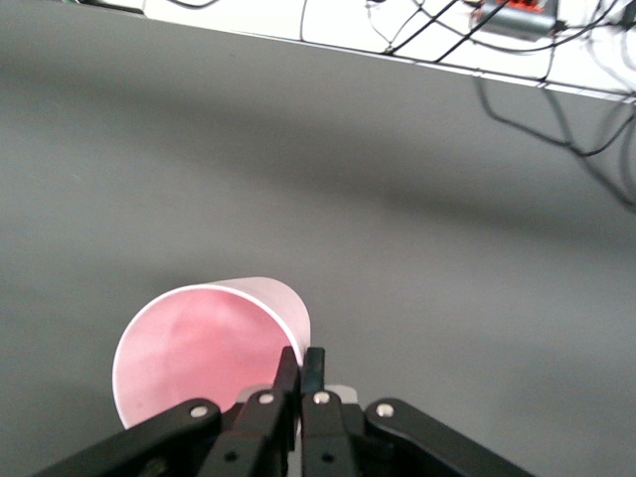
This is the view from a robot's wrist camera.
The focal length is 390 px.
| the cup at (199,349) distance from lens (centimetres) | 19.8 |
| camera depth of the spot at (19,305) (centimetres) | 57.3 |
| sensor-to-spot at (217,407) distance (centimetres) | 11.5 |
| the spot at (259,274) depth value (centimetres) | 54.1 |
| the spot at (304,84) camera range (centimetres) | 53.4 |
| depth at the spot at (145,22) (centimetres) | 55.0 |
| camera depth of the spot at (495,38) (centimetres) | 51.1 |
